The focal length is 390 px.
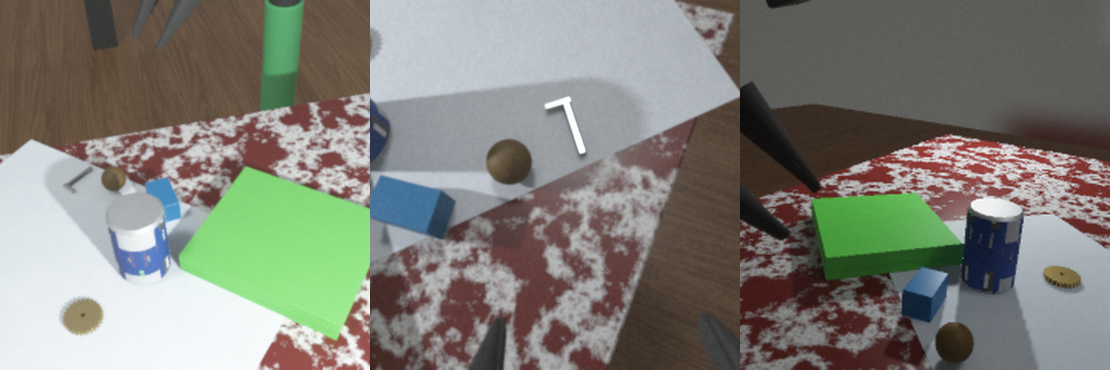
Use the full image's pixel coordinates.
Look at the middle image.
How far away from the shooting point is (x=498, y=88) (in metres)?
0.379

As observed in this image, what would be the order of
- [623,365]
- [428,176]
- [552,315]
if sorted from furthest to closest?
[623,365] > [428,176] > [552,315]

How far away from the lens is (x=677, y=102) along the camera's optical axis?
1.159 ft

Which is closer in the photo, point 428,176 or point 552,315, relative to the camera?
point 552,315

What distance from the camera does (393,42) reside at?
0.411 m

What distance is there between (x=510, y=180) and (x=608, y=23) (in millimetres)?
194

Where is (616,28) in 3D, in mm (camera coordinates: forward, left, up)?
(385, -60, 155)

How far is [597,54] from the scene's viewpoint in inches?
14.88

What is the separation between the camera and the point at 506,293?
1.044ft

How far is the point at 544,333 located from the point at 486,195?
0.128 meters

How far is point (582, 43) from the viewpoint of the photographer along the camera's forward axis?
38.4 cm

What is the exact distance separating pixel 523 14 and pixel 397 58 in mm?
141

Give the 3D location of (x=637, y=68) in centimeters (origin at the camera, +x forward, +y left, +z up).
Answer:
(36.8, -7.8, 11.0)

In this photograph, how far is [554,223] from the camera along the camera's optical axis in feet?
1.088

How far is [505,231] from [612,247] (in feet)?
0.302

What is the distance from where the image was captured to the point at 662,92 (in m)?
0.358
